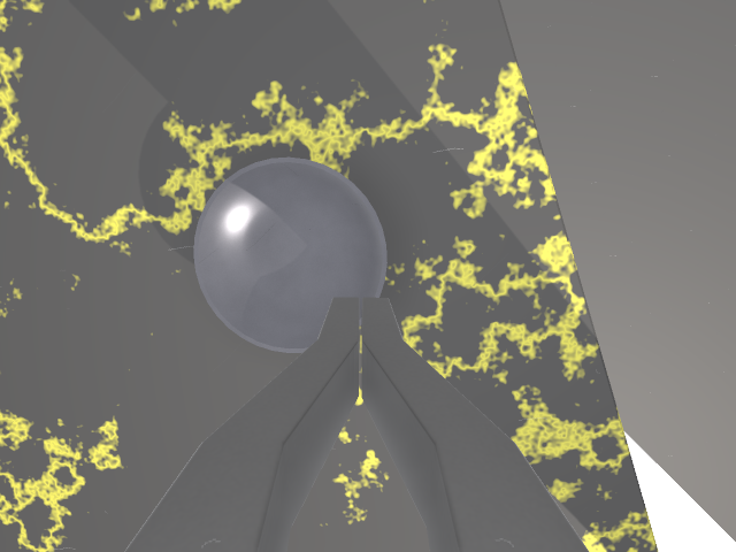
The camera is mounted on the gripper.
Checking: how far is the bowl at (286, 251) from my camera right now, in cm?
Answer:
Roughly 29.3 centimeters
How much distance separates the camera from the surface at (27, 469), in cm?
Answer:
Roughly 34.4 centimeters
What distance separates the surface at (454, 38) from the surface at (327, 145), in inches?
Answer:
Roughly 4.2 inches
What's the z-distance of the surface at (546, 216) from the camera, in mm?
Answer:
Roughly 280 millimeters
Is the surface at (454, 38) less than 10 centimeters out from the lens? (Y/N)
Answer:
N
